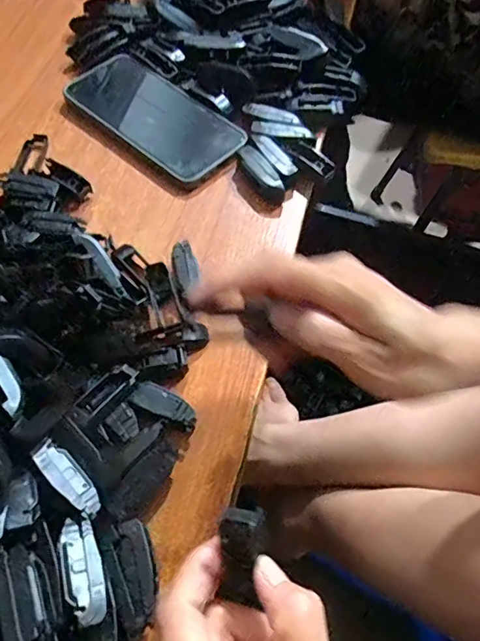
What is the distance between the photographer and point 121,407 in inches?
11.59

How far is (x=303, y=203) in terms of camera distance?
1.301ft

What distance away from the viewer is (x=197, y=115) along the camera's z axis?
1.409 ft

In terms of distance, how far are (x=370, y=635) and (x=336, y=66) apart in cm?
51.9

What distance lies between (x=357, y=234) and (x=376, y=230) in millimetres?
30

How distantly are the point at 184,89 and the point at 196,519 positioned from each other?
0.360m

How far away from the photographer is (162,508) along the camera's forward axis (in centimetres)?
28.1

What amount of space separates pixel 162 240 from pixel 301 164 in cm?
12.8

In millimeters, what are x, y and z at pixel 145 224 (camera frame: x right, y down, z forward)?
(-73, -75, 389)

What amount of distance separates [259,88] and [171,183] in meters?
0.121

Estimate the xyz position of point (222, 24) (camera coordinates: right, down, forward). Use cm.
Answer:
(-1.7, -29.3, 49.6)

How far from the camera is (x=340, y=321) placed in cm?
22.2

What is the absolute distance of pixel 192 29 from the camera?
1.574 feet

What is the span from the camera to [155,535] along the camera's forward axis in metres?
0.274

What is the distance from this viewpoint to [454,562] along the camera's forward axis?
309 mm

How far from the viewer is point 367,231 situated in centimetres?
76.7

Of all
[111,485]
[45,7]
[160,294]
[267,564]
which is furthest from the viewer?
[45,7]

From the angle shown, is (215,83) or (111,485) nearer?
(111,485)

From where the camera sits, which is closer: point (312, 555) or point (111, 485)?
point (111, 485)

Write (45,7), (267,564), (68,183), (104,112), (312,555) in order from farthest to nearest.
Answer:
(45,7), (312,555), (104,112), (68,183), (267,564)

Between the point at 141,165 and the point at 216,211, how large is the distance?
0.082m

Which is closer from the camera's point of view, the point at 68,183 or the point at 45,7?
the point at 68,183

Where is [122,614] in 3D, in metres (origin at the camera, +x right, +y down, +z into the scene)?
(-0.056, 0.140, 0.239)
